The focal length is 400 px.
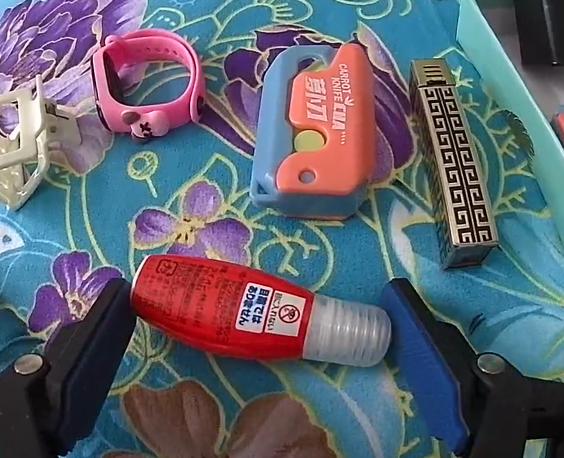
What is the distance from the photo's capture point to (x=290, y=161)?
0.126m

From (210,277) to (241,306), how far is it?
0.042 ft

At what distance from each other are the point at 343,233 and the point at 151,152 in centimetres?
8.5

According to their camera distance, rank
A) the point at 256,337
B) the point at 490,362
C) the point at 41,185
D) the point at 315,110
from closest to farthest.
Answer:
the point at 490,362 → the point at 256,337 → the point at 315,110 → the point at 41,185

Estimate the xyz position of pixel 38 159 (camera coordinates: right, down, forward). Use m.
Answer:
(-0.102, -0.027, 0.143)

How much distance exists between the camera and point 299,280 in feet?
0.422

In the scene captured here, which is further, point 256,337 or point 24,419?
point 256,337

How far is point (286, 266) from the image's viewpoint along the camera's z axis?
131 mm

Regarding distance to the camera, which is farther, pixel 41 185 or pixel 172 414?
pixel 41 185

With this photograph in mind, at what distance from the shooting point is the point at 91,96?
0.174 meters

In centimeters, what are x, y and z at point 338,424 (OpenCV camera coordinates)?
(1.7, 5.9, 10.8)

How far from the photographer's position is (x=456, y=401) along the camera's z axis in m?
0.070

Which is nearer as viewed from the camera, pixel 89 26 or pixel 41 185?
pixel 41 185

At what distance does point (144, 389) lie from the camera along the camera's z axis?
0.116m

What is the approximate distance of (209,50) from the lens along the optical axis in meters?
0.176

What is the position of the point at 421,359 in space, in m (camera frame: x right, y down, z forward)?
(0.034, 0.032, 0.089)

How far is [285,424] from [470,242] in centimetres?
7.6

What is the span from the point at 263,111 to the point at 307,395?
100 millimetres

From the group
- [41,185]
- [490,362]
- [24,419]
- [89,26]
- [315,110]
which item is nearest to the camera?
[24,419]

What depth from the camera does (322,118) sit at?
13.2 centimetres

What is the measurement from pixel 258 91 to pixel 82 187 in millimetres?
87

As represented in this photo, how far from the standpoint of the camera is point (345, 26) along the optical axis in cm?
17.6

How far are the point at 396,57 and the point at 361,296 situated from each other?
4.37 inches
